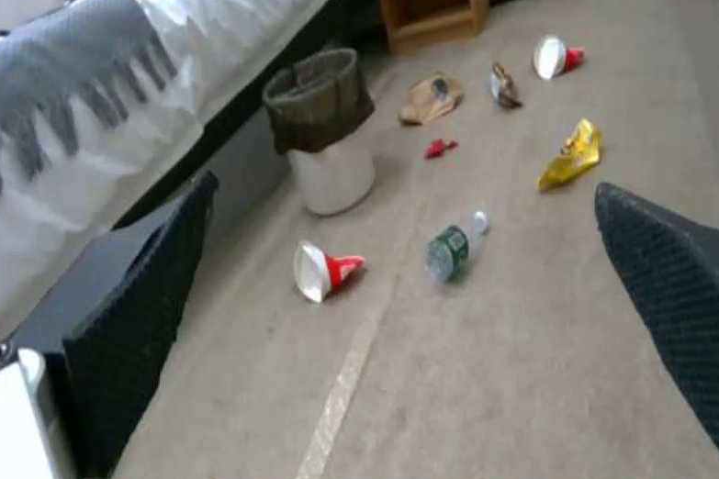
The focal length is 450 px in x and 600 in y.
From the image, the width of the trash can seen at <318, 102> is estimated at 218 mm.
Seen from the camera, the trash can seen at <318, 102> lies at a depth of 1025 mm.
